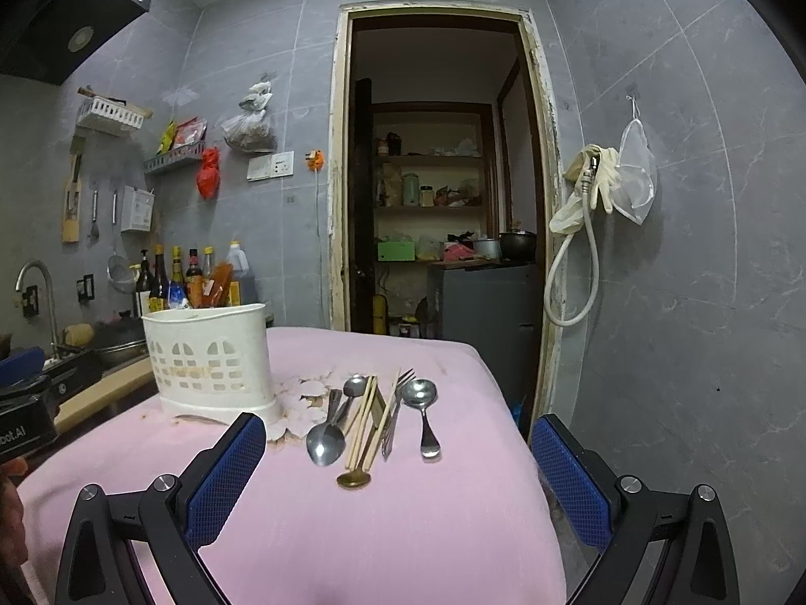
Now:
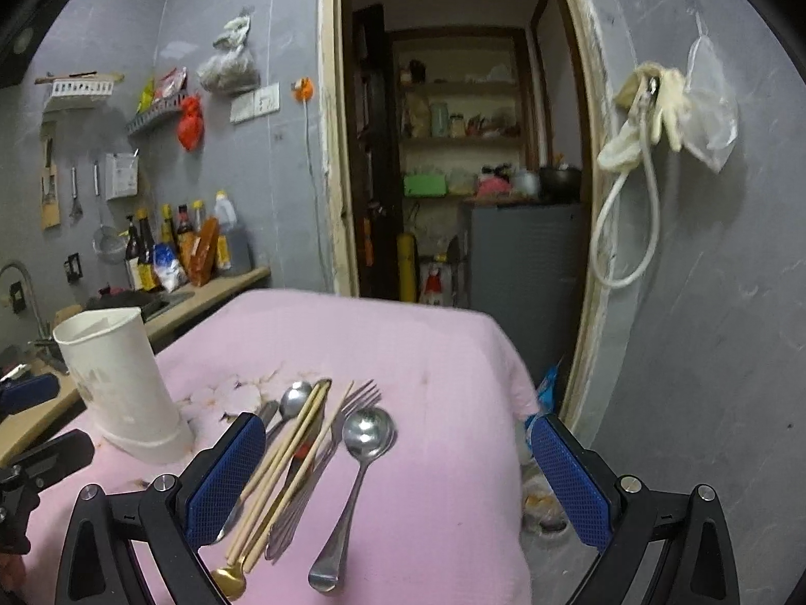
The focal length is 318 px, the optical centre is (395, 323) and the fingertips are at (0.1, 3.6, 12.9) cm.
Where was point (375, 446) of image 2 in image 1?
[426, 399]
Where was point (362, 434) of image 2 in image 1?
[417, 392]
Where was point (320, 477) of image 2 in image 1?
[396, 418]
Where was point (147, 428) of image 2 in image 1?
[256, 394]
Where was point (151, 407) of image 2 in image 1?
[263, 376]
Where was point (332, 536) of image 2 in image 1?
[424, 439]
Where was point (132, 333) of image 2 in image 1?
[261, 316]
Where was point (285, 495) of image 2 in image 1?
[379, 428]
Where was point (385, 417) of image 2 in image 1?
[430, 383]
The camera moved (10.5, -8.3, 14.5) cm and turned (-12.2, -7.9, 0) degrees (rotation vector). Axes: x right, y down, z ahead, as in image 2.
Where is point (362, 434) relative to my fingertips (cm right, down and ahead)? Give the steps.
In image 1: (417, 392)
Lens distortion: small
Corrected for the turn = (417, 392) rotated by (12.2, 7.9, 0) degrees = (461, 324)
Shift in y = 324 − 434 = -110 px
Pixels from centre = 324 − 323 = 1 px
Depth = (focal length × move down − pixels from centre × move ahead) / shift = (318 × (-8.3) − 1 × 14.5) / (-110) = (-2639.4 − 14.5) / (-110) = -2653.9 / (-110) = 24.1 cm
Right of the camera ≈ -2.6 cm
Down from the camera ≈ 8.8 cm
From the fingertips = (right, down, depth) − fingertips = (-2.6, 8.8, 24.1) − (0.1, 3.6, 12.9) = (-2.7, 5.2, 11.2) cm
Would closing now pinch that exact spot? no
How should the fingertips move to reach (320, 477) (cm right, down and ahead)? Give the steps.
In image 1: (396, 418)
Lens distortion: too large to triangulate
Estimated depth ≈ 21.2 cm
Right of the camera ≈ -5.6 cm
Down from the camera ≈ 11.5 cm
From the fingertips = (right, down, depth) − fingertips = (-5.6, 11.5, 21.2) − (0.1, 3.6, 12.9) = (-5.7, 7.9, 8.3) cm
Would closing now pinch that exact spot? no
